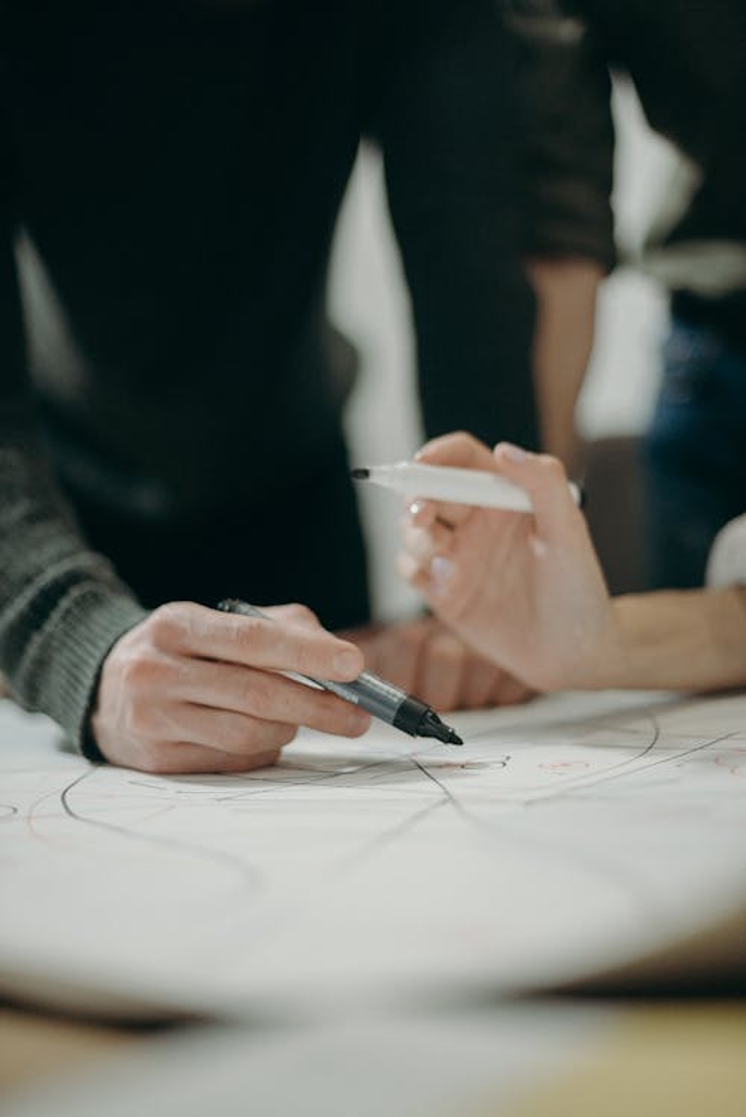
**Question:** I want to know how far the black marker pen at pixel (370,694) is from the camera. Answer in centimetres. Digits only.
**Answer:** 74.2

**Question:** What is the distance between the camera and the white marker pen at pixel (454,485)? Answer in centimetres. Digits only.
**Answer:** 82.4

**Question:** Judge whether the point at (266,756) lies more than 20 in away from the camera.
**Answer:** yes

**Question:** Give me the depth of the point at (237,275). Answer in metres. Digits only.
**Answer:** 0.989

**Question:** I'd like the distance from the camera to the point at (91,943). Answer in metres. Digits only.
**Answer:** 0.542

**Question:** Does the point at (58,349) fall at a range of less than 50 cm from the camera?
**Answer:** no

